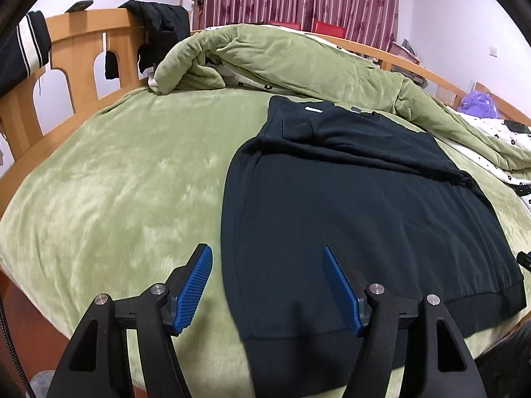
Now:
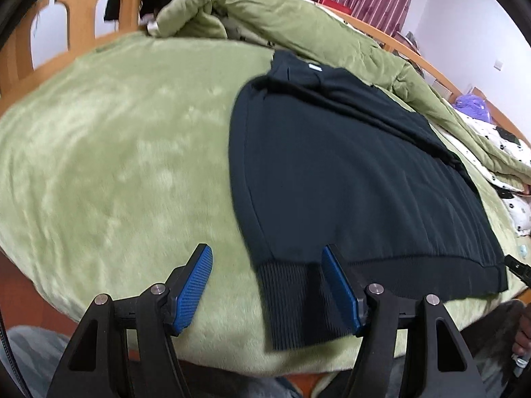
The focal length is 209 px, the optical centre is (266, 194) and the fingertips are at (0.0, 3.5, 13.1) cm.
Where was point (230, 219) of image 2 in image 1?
[221, 300]
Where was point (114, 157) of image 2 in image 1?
[124, 244]
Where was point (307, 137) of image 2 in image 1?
[297, 205]
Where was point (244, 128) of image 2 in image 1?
[234, 208]
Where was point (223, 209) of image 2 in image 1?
[215, 291]
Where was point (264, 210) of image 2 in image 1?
[249, 292]
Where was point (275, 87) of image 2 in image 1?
[267, 148]
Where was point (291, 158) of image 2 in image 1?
[279, 234]
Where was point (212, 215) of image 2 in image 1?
[206, 297]
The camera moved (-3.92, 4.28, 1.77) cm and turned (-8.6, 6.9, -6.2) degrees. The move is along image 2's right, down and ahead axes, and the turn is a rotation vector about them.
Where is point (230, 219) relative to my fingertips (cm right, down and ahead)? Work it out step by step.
Match in image 1: (221, 300)
Lens distortion: too large to triangulate
Depth by eye ≈ 14.4 cm
Right of the camera = (x − centre x) × depth ÷ focal length = (230 − 266) × 14.4 ÷ 209 = -2.5 cm
Down from the camera = (y − centre y) × depth ÷ focal length = (219 − 194) × 14.4 ÷ 209 = 1.7 cm
Offset = (right, down, depth) − fingertips = (-2.5, 1.7, 14.4) − (0.0, 3.5, 13.1) = (-2.5, -1.8, 1.3) cm
Is that point where the fingertips would close? no
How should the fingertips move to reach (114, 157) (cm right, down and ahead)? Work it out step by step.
Match in image 1: (124, 244)
Lens distortion: too large to triangulate
Depth by eye ≈ 14.9 cm
Right of the camera ≈ -13.7 cm
Down from the camera ≈ -3.3 cm
Offset = (right, down, depth) − fingertips = (-13.7, -3.3, 14.9) − (0.0, 3.5, 13.1) = (-13.7, -6.8, 1.8) cm
Is that point where the fingertips would close? no
